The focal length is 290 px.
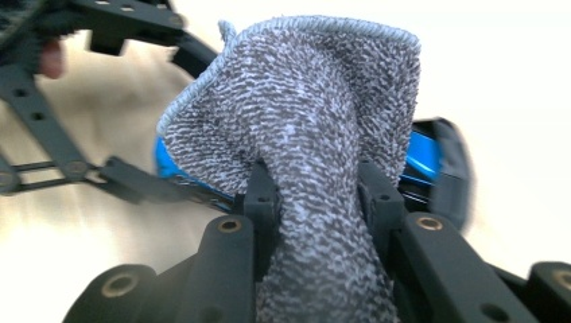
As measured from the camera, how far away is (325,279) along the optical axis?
65mm

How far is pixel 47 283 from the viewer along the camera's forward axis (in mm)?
142

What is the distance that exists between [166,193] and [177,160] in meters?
0.048

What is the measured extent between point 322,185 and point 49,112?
116 mm

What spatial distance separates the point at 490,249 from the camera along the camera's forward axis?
0.450ft

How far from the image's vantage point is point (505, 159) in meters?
0.157

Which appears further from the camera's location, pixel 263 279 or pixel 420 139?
pixel 420 139

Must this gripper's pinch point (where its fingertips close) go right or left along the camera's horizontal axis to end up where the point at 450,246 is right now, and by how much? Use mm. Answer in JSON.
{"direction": "right", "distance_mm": 25}

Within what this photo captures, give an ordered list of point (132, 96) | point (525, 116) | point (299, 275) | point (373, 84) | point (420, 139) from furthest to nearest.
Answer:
point (132, 96), point (525, 116), point (420, 139), point (373, 84), point (299, 275)

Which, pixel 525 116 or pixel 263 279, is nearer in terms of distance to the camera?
pixel 263 279

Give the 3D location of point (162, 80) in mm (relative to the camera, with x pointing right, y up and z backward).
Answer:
(-83, 55, -196)

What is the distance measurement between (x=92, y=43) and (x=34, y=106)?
5.0 cm

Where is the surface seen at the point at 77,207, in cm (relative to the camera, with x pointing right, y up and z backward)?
(-11.3, -2.6, -15.8)

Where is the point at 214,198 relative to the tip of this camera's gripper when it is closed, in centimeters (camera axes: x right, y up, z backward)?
(-4.1, -1.0, -2.0)

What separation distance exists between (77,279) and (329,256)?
0.139 metres

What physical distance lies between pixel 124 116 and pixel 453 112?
201mm

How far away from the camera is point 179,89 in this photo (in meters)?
0.192

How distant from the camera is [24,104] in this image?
0.374 ft

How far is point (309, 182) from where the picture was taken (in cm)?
7.4

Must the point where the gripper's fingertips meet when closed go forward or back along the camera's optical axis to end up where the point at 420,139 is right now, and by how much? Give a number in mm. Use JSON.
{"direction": "forward", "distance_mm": 34}

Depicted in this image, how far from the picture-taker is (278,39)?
0.283 feet

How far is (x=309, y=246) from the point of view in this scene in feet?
0.222

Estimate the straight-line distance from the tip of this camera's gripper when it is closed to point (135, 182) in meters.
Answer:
0.076

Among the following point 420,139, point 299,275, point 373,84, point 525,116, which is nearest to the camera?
point 299,275

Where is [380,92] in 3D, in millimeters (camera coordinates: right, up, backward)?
(29, 21, -90)

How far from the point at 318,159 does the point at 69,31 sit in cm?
13.8
